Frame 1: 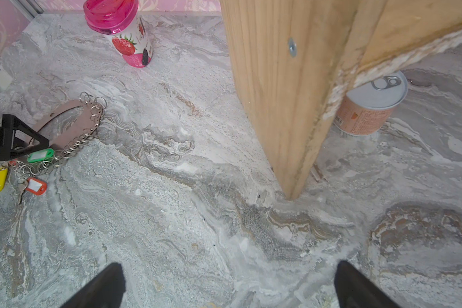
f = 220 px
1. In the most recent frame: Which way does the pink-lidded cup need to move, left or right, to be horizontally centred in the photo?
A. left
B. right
B. right
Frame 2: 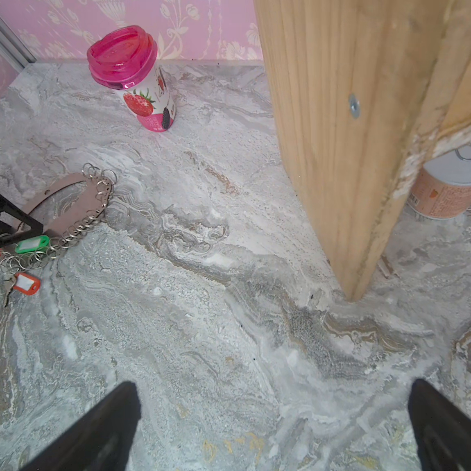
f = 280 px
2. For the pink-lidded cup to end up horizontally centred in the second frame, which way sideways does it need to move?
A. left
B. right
B. right
